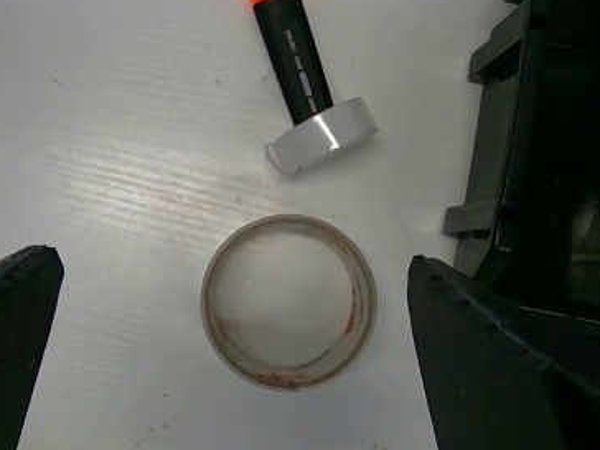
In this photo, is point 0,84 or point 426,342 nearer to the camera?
point 426,342

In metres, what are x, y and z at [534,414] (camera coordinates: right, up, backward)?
(0.030, -0.024, -0.086)

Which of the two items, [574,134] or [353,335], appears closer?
[353,335]

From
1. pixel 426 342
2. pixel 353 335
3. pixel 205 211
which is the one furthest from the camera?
pixel 205 211

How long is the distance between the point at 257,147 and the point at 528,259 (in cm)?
16.2

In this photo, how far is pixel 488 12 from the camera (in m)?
0.375

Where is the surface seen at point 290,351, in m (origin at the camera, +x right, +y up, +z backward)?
(-0.005, -0.069, -0.356)

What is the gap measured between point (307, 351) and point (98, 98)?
18.2 centimetres

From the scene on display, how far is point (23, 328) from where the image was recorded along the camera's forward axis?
12.8cm

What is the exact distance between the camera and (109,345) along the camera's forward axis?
1.138 feet

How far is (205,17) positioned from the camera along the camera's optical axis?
36.0 cm

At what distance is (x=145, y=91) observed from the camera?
0.355 metres

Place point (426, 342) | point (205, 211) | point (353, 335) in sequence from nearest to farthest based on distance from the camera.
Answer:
point (426, 342)
point (353, 335)
point (205, 211)

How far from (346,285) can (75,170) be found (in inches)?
6.41

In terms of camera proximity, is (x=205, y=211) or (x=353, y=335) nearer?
(x=353, y=335)

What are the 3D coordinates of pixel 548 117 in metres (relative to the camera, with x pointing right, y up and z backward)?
(0.140, 0.061, -0.372)

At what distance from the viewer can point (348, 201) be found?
362mm

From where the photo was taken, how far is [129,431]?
346 mm

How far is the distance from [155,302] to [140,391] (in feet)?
0.158

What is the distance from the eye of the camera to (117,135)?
35.3cm

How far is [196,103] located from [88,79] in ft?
0.206

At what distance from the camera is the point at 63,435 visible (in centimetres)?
34.2

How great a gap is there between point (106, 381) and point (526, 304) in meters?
0.221
